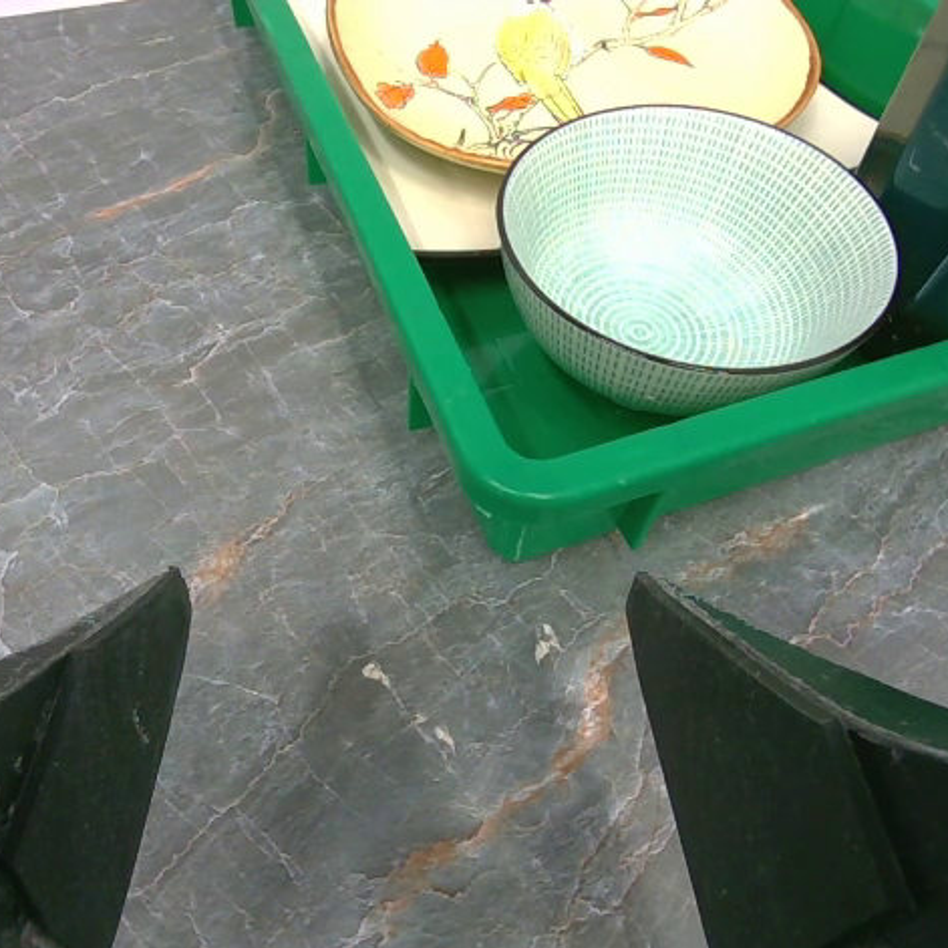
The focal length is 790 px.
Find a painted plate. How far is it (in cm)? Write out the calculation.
Location: (469, 79)
Edges: (351, 85), (816, 85)
Apparent size = 816 - 351 = 465 px
Physical size ≈ 17.9 cm
Depth = focal length × physical size / apparent size = 790 × 17.9 / 465 = 30.4 cm
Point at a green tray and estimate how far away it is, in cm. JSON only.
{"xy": [558, 467], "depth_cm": 17.5}
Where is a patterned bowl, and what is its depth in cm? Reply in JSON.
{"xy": [697, 260], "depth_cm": 25.9}
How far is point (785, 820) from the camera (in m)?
0.090
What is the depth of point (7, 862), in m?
0.083
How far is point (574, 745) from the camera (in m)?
0.204
